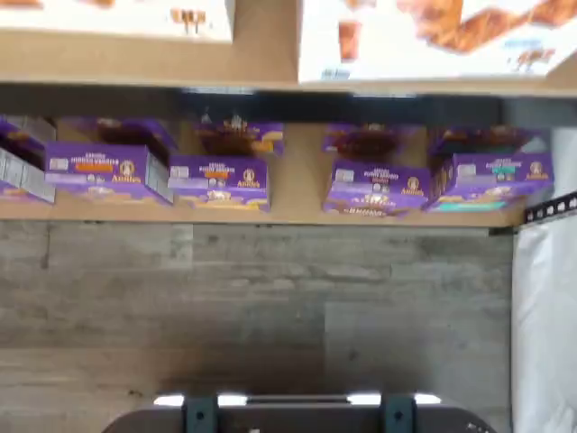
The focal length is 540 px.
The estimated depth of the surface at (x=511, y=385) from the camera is 99.8 centimeters.
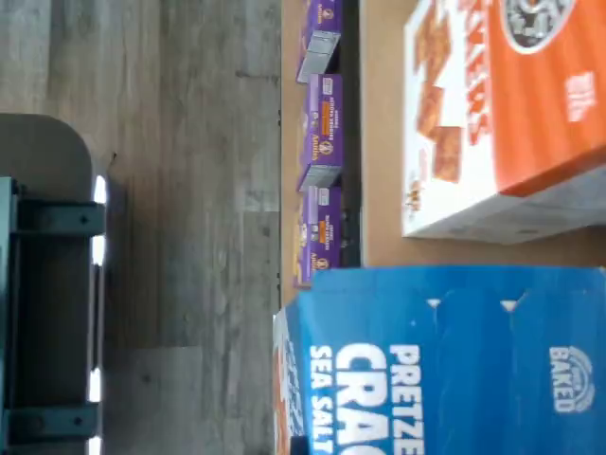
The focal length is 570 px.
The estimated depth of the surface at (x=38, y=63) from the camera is 106.3 centimeters.
